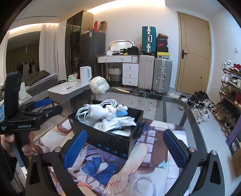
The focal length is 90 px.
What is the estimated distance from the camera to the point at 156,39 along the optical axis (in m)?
1.47

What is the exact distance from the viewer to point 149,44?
1479mm

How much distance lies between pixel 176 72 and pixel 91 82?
6.743 ft

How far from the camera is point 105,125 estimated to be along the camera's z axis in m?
0.20

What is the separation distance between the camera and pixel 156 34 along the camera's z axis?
60.96 inches

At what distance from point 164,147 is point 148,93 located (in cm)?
43.9

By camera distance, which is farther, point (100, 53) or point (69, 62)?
point (69, 62)

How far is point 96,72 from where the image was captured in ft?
7.11

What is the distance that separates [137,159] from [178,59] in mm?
2290

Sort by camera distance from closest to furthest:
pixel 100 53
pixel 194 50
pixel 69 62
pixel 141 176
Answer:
pixel 141 176 → pixel 194 50 → pixel 100 53 → pixel 69 62

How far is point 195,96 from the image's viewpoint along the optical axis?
5.057 ft

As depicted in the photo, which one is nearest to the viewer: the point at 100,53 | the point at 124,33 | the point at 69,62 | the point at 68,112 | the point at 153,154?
the point at 153,154

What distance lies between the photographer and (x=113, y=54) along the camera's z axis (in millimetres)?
1876

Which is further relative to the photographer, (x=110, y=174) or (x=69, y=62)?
(x=69, y=62)

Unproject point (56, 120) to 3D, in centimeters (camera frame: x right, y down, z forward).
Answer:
(-28.0, 6.8, 29.7)

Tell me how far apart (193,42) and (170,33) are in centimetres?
60.1

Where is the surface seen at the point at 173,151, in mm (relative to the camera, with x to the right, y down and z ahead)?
(48, 47, 74)

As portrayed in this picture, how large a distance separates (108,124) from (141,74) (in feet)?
5.65

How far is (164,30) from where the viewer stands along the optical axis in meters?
1.50

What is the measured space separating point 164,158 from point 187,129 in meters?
0.17

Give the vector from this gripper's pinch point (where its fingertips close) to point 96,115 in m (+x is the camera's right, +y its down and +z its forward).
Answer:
(-0.073, -0.009, 0.092)

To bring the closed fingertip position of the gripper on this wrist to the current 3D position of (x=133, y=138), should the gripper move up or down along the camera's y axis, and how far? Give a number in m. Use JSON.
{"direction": "down", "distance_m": 0.037}

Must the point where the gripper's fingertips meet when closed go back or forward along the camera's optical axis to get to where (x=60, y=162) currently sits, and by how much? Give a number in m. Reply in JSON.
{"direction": "back", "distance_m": 0.084}

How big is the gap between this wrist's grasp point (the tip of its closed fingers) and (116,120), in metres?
0.10

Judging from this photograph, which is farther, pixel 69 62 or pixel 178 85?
pixel 69 62

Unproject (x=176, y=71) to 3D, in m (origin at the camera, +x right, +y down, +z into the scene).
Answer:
(1.236, -0.788, 1.867)

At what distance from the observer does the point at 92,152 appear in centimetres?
20.2
